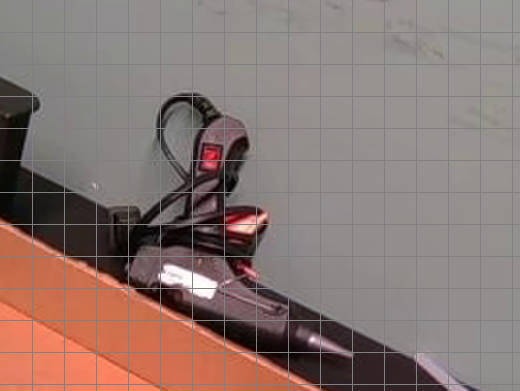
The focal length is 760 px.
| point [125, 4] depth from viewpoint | 432 mm |
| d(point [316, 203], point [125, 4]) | 152 mm |
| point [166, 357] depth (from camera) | 343 mm |
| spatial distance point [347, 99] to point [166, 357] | 161 mm |
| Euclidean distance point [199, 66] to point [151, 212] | 90 mm |
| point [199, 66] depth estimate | 426 mm |
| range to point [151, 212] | 390 mm |
